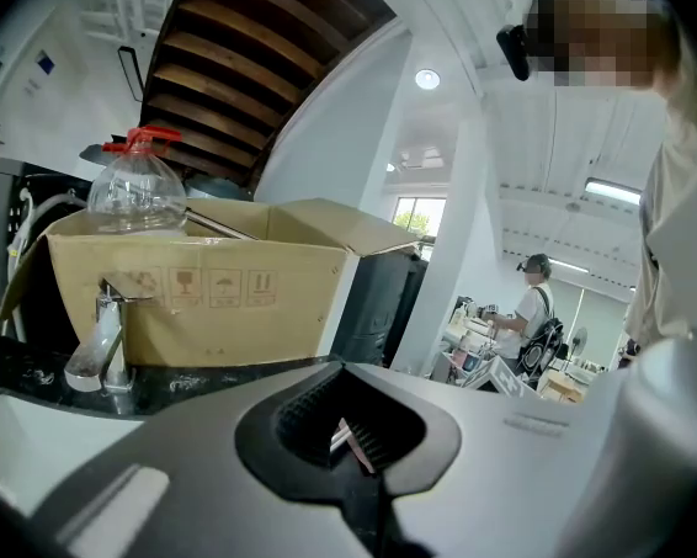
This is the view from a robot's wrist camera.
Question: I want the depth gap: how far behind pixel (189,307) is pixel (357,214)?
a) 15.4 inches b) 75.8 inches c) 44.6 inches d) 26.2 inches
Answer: a)

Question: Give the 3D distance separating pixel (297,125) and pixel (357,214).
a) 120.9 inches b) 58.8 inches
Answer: b)

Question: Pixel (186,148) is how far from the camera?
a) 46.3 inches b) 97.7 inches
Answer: a)

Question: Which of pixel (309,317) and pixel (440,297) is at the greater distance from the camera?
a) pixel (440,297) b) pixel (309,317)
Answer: a)

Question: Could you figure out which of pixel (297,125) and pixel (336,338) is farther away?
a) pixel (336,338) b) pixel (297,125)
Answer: b)

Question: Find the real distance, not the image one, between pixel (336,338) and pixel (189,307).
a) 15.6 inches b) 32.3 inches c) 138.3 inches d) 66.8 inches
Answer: b)

